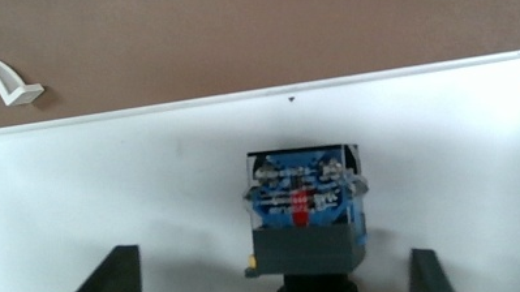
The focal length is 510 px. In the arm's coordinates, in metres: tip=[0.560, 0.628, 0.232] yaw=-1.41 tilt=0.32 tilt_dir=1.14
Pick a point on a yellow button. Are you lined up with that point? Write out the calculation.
Yellow button: pixel (304, 253)
Where the gripper would land: (278, 262)
Offset right in the picture ~ 0.013 m
Offset up in the picture ~ 0.008 m
Picture right, in the arm's axes = (cos(yaw), sin(yaw)) = (cos(-1.41), sin(-1.41)) = (0.160, -0.987)
Picture up, in the arm's axes = (-sin(yaw), cos(yaw)) = (0.987, 0.160)
Move = offset right * picture right + offset up * picture up = 0.013 * (0.160, -0.987) + 0.008 * (0.987, 0.160) = (0.010, -0.012) m
Goal = tip + move = (0.560, 0.628) + (0.010, -0.012) = (0.570, 0.616) m
Distance to move = sqrt(0.010**2 + (-0.012)**2) = 0.016 m
Lined up (within 0.02 m)? 0.016 < 0.02, so yes
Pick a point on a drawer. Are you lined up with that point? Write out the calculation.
Drawer: pixel (87, 193)
Where the gripper would land: (278, 262)
Offset right in the picture ~ -0.088 m
Offset up in the picture ~ 0.016 m
Picture right, in the arm's axes = (cos(yaw), sin(yaw)) = (cos(-1.41), sin(-1.41)) = (0.160, -0.987)
Picture up, in the arm's axes = (-sin(yaw), cos(yaw)) = (0.987, 0.160)
Move = offset right * picture right + offset up * picture up = -0.088 * (0.160, -0.987) + 0.016 * (0.987, 0.160) = (0.002, 0.089) m
Goal = tip + move = (0.560, 0.628) + (0.002, 0.089) = (0.562, 0.717) m
Distance to move = sqrt(0.002**2 + 0.089**2) = 0.089 m
Lined up (within 0.02 m)? 0.089 >= 0.02, so no
